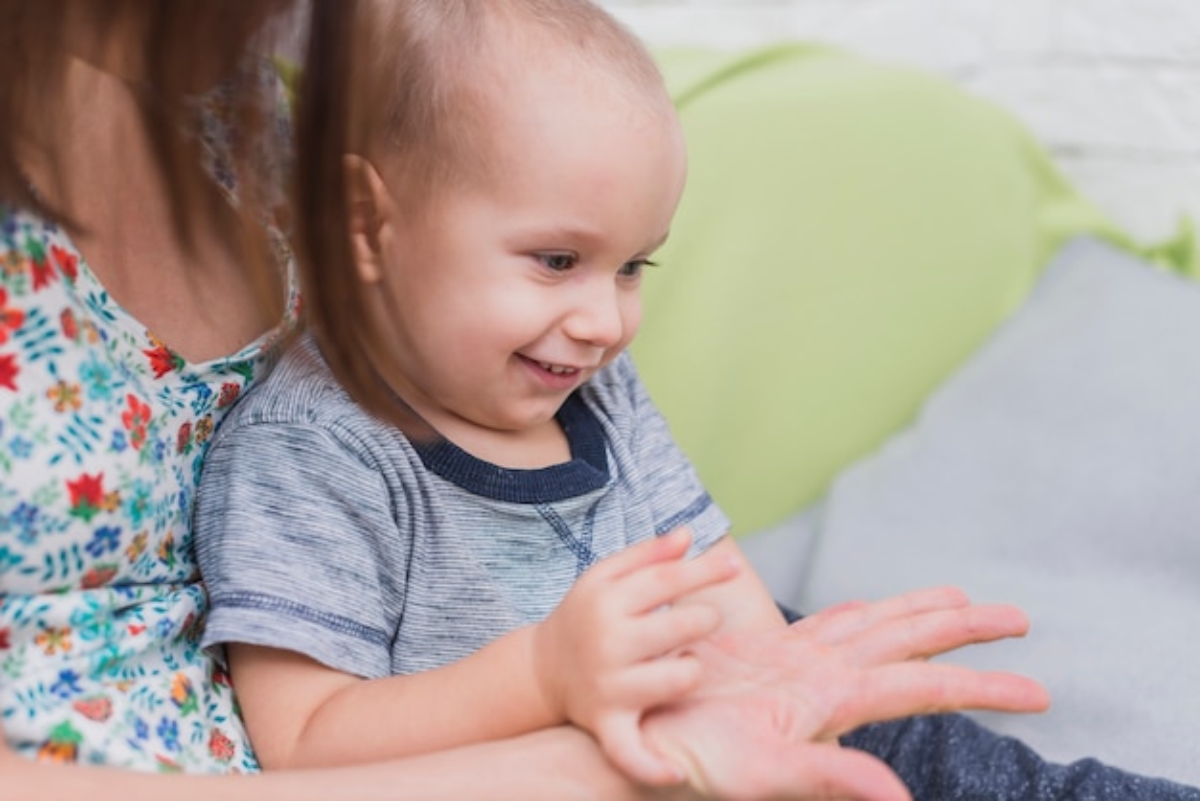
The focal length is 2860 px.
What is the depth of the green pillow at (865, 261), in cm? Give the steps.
Edge pixels: (760, 49), (760, 528)
Physical size ≈ 27.5 cm
Size in the image = 528 - 49 = 479 px
Distance from the camera = focal length · physical size / size in the image = 2860 · 27.5 / 479 = 164.2 cm
